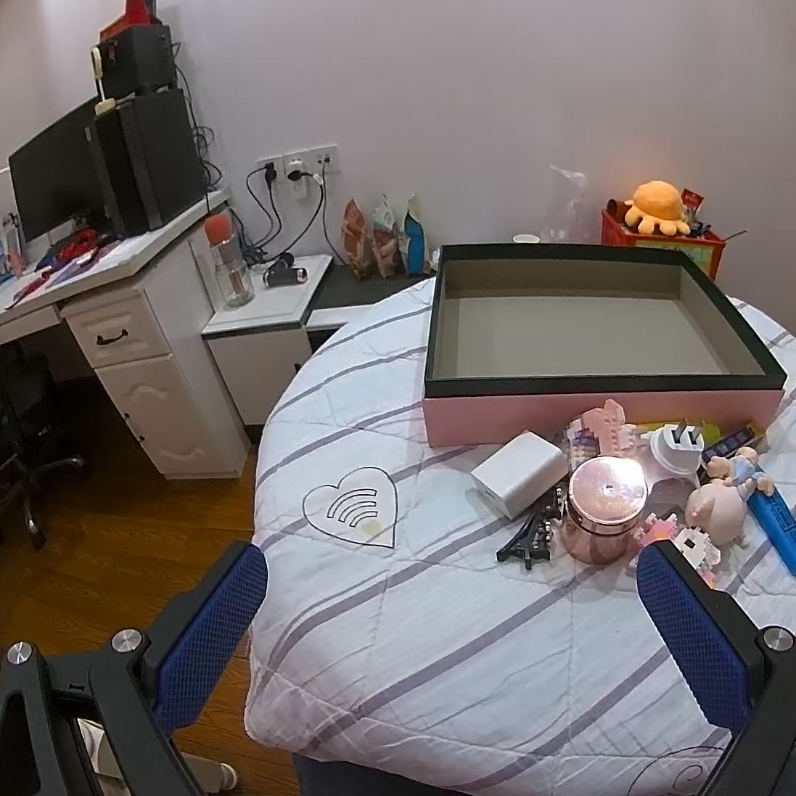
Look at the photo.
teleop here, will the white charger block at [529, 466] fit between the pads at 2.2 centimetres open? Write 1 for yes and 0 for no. 0
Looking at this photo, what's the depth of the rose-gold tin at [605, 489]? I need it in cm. I'd say 23.3 centimetres.
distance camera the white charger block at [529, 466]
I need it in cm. Close to 27.4 centimetres.
